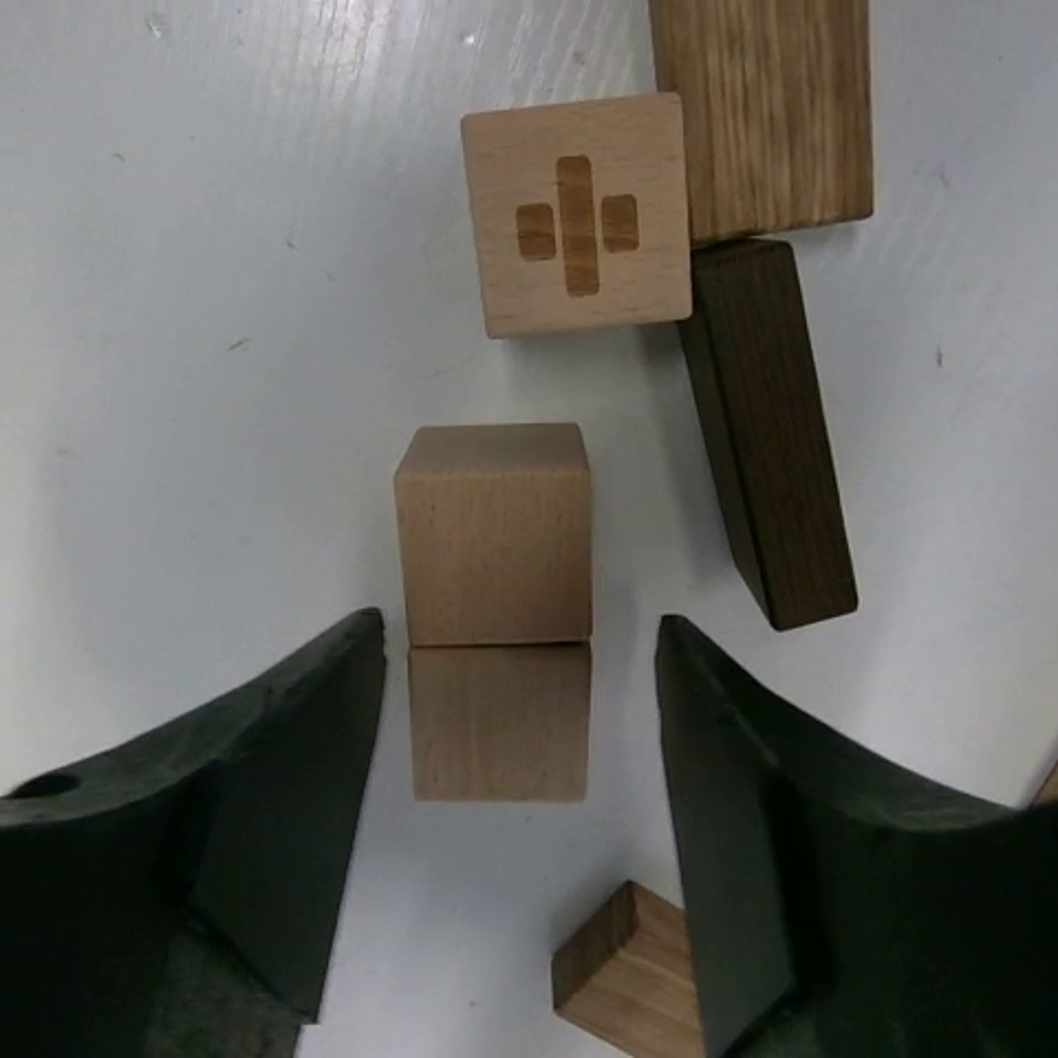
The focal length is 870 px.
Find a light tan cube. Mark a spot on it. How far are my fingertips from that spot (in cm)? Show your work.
Where the fingertips would meet: at (517, 631), depth ≈ 14.9 cm
Light tan cube: at (578, 186), depth ≈ 11.8 cm
Forward = object depth - fingertip depth = 11.8 - 14.9 = -3.1 cm
Right of the fingertips ≈ 0.9 cm
Down from the fingertips ≈ -6.4 cm
Total distance = √(forward² + right² + down²) = √((-3.1)² + 0.9² + (-6.4)²) = 7.2 cm
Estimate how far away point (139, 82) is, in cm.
13.8
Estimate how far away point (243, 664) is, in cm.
17.3
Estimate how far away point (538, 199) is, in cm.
11.8
